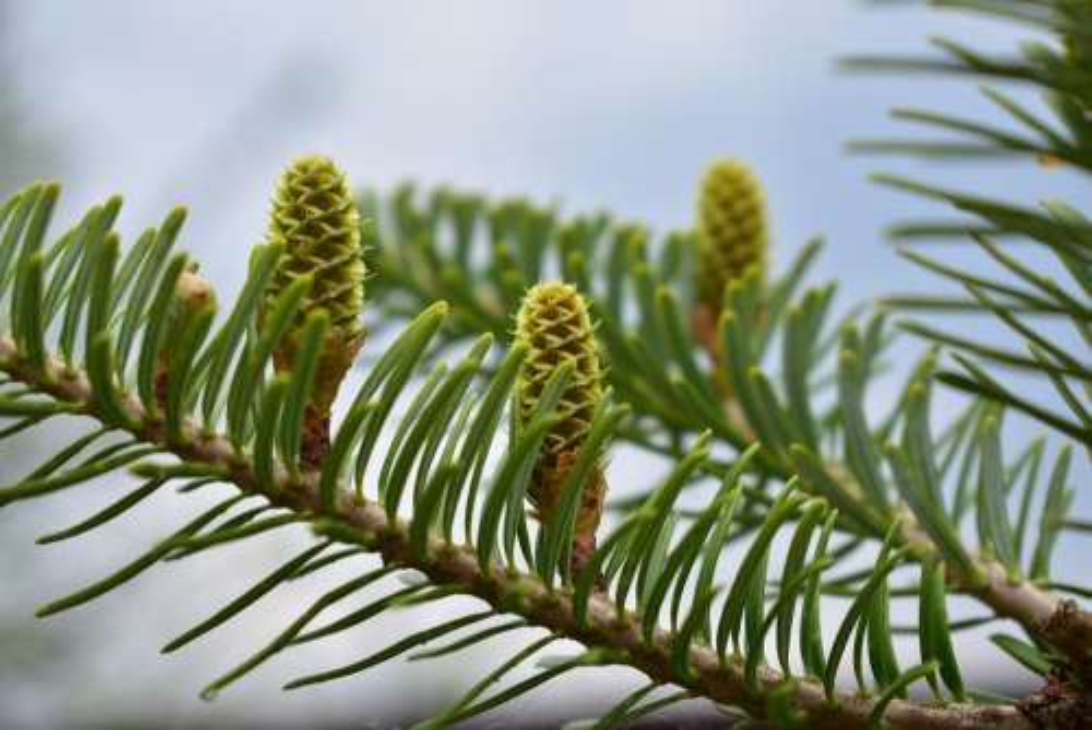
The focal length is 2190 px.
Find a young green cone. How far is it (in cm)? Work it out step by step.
Position in the image: (333, 276)
Edge pixels: (315, 156), (319, 462)
Span in pixels = √((319 - 315)² + (462 - 156)²) = 306 px
Real span ≈ 3.7 cm
Distance = focal length × real span / span in pixels = 2190 × 3.7 / 306 = 26.5 cm
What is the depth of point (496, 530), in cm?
26.3
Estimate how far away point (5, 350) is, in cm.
26.7
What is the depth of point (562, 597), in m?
0.270
